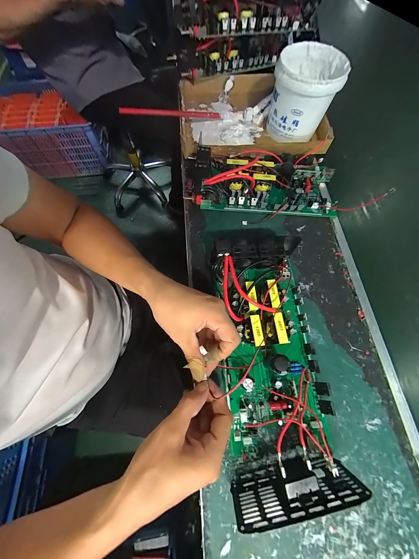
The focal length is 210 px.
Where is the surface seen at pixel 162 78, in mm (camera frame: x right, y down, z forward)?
(-164, -696, 721)

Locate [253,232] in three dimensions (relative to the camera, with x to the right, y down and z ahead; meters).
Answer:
(0.082, -0.088, 0.388)

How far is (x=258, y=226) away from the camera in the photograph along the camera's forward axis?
390mm

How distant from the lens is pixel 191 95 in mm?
515

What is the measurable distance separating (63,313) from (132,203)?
1.183m

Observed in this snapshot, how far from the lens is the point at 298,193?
14.68 inches

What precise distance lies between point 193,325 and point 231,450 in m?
0.175

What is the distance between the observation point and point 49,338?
27.0cm

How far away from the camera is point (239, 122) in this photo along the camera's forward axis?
472 mm

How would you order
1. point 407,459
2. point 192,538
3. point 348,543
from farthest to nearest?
point 192,538 > point 407,459 > point 348,543

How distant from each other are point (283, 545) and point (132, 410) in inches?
11.67

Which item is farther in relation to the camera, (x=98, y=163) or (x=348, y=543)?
(x=98, y=163)

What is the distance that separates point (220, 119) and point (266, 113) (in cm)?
10.4

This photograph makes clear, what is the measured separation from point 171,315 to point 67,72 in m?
0.927

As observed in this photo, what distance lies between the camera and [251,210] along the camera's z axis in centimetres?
39.4

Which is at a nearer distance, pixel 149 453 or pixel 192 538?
pixel 149 453

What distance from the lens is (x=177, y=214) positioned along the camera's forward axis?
121.3 cm

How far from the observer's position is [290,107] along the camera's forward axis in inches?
15.70

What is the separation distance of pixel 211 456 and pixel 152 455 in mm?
52

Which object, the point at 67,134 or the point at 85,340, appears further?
the point at 67,134

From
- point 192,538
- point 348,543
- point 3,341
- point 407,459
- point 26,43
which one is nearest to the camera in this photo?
point 3,341

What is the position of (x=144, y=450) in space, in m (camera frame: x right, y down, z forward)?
(-0.059, 0.155, 0.189)

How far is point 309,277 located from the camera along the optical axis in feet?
1.147
